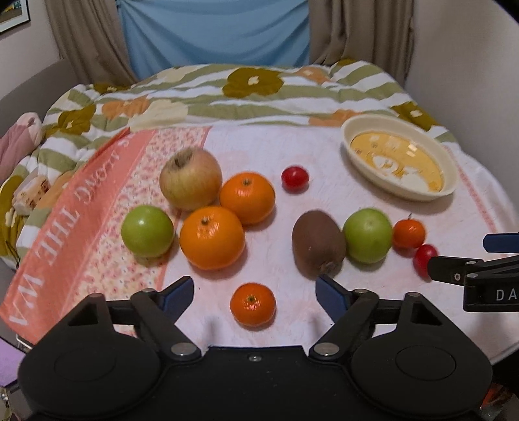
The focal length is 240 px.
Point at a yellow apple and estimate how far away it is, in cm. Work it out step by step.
Location: (190, 178)
Endpoints: (165, 197), (217, 162)
Apparent span = √((217 - 165)² + (197 - 162)²) = 63 px
True span ≈ 6.9 cm
Distance = focal length · true span / apparent span = 240 · 6.9 / 63 = 26.3 cm
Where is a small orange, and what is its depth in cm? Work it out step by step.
Location: (253, 304)
Endpoints: (229, 305), (276, 305)
Apparent span = 276 - 229 = 47 px
True span ≈ 3.8 cm
Distance = focal length · true span / apparent span = 240 · 3.8 / 47 = 19.4 cm
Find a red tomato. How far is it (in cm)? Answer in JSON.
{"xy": [422, 257], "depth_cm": 20.8}
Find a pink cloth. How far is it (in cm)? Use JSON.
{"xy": [259, 146], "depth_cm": 36.3}
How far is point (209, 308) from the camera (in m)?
0.213
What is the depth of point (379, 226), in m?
0.206
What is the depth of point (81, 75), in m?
1.066
